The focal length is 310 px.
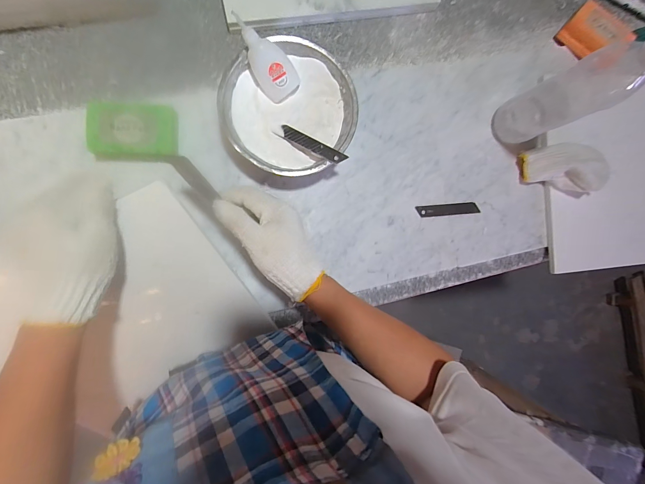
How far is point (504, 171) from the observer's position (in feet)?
1.54

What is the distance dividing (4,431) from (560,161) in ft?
2.25

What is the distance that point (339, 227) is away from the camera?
0.43 metres

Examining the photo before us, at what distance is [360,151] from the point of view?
0.44 meters

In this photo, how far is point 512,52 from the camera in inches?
18.96

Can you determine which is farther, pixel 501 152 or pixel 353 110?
pixel 501 152

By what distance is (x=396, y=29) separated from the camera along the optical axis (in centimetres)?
45.4

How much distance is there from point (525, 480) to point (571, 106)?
1.356 feet

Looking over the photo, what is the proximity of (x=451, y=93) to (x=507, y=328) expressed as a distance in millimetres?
1261

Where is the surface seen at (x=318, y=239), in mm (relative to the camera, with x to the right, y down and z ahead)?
(-6, -4, 430)

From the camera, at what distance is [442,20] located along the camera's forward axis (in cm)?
46.7

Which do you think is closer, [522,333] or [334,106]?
[334,106]

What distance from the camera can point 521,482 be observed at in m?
0.18

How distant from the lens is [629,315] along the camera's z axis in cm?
152.4

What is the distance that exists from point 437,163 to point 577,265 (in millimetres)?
690

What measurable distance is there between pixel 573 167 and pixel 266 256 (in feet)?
1.50

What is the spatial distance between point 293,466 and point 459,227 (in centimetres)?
39.8

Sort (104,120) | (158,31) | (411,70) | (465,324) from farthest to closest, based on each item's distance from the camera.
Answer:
(465,324)
(411,70)
(158,31)
(104,120)

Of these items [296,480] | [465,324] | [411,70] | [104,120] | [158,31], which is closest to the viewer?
[296,480]

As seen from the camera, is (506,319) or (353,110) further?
(506,319)

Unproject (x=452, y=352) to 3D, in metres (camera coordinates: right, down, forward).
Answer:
(0.438, 0.374, 1.040)

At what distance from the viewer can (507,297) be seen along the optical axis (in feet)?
4.38

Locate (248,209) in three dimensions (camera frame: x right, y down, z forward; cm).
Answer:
(-8.1, -3.6, 33.4)
